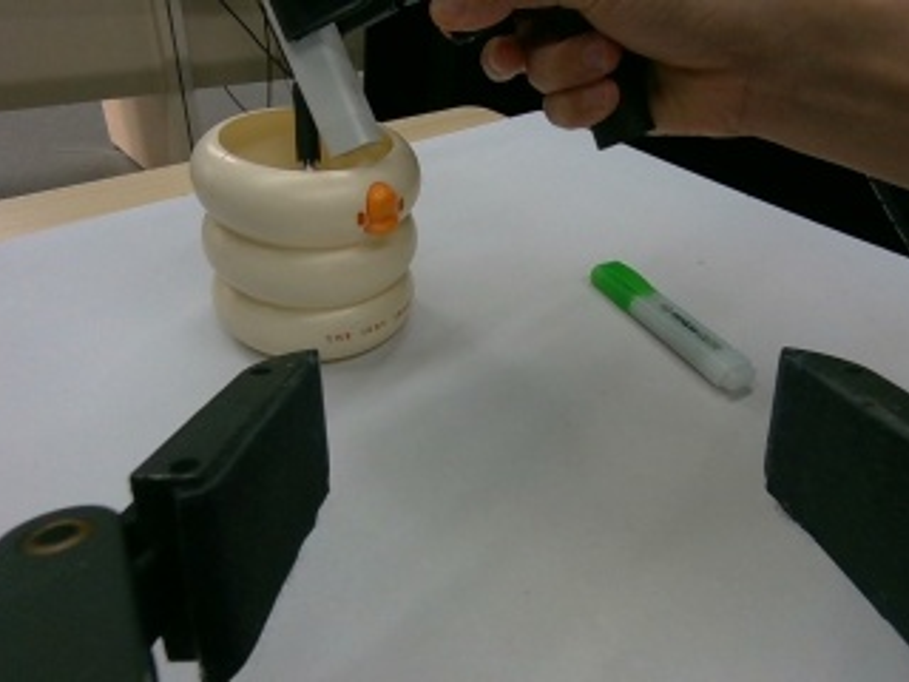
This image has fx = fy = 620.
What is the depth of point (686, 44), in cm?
20.3
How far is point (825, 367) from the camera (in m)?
0.091
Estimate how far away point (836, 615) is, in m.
0.235
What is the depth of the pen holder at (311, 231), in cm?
28.1
